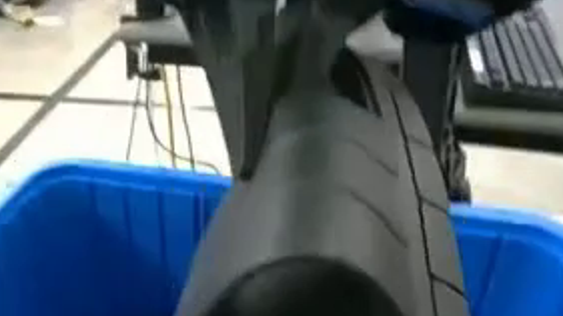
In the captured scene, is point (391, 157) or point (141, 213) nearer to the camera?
point (391, 157)

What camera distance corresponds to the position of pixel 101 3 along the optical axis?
4.284m

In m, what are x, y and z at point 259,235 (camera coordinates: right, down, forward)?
(-0.007, 0.021, 0.180)

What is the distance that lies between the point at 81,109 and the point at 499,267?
8.800 feet

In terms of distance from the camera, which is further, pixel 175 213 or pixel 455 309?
pixel 175 213

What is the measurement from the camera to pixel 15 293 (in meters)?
0.493

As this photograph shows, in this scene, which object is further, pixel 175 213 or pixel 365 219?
pixel 175 213

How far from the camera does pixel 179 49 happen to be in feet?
3.265

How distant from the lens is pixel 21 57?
3445 millimetres

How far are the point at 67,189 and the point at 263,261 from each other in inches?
16.71

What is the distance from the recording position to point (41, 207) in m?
0.528

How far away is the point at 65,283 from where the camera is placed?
1.873 ft

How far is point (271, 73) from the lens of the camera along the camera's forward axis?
0.226m

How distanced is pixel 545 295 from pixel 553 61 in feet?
2.047

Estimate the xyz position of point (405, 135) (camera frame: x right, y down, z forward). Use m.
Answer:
(0.041, -0.007, 0.238)

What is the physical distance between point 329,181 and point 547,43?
3.204ft

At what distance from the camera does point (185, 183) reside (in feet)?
1.790

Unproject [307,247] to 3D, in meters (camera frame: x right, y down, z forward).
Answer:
(0.006, 0.023, 0.169)

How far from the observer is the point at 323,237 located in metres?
0.172

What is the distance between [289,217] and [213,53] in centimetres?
8.0

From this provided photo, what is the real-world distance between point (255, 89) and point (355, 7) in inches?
1.72
